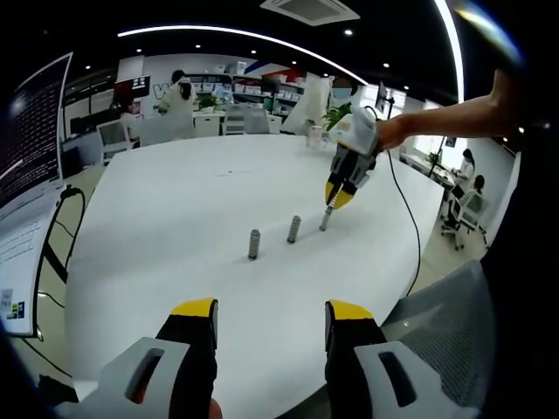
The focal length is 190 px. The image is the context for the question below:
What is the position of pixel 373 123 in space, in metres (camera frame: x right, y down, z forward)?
(0.153, -0.148, 0.231)

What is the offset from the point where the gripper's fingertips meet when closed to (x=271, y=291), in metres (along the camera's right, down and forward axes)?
(-0.009, 0.051, 0.147)

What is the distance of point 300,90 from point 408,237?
20.133 ft

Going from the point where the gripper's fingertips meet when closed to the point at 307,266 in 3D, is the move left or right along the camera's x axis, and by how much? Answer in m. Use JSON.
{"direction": "right", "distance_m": 0.053}

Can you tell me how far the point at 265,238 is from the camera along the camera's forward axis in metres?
0.36

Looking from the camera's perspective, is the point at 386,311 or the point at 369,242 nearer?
the point at 386,311

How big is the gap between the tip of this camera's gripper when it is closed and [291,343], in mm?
133

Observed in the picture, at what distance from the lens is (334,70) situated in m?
4.54

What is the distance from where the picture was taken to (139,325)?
169 millimetres

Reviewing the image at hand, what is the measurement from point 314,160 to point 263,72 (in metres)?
5.77

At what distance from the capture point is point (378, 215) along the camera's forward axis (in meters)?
0.51

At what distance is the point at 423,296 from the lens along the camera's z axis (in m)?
0.22

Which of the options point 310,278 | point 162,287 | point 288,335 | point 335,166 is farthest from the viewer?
point 335,166

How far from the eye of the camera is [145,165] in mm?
589

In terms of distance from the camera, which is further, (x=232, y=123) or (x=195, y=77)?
(x=195, y=77)

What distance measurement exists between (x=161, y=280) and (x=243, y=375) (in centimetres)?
18.5

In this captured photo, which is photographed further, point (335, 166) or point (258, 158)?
point (258, 158)

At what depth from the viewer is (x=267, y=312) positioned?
9.17 inches

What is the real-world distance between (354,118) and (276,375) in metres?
0.37

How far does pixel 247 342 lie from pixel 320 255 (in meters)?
0.21

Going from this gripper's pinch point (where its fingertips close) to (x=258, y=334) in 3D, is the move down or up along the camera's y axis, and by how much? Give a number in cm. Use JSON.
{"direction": "down", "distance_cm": 9.1}

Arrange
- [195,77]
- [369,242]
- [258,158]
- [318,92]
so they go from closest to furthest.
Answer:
[369,242] < [258,158] < [318,92] < [195,77]

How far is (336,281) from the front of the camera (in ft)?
0.96

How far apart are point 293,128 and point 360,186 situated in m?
1.42

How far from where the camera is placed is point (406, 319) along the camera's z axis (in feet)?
0.73

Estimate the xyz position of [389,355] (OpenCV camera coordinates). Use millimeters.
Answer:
(45, 55, 47)

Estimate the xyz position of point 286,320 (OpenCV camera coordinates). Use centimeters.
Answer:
(1.6, 14.1, 22.5)
